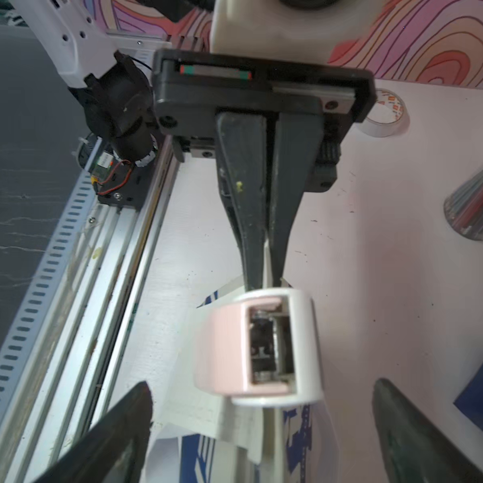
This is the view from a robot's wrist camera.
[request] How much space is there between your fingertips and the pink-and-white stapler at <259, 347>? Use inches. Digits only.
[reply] 1.0
